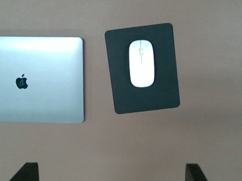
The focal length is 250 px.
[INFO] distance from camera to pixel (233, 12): 57.5 centimeters
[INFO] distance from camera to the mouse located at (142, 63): 58.5 centimeters
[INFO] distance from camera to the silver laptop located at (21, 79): 61.4 centimeters
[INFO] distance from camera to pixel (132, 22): 58.8 centimeters
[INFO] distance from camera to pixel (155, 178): 65.5 centimeters
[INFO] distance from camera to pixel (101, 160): 65.1 centimeters
